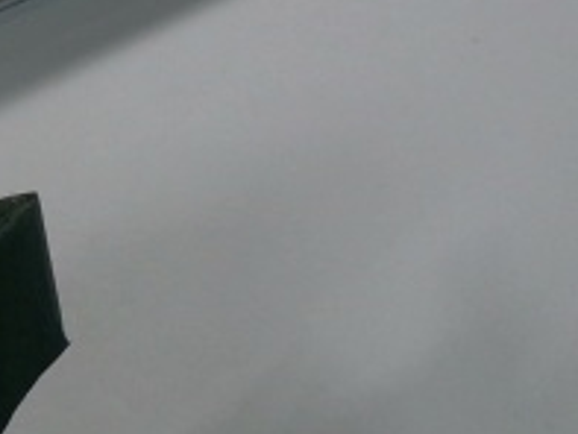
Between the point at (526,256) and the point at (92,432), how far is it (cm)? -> approx 11.1 cm
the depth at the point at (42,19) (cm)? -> The depth is 22.1 cm.
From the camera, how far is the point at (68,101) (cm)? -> The point at (68,101) sits about 19.6 cm away.
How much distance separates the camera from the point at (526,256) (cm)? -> Approximately 15.9 cm.
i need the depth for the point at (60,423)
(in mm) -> Estimated at 135 mm.
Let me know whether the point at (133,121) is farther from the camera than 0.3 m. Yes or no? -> no
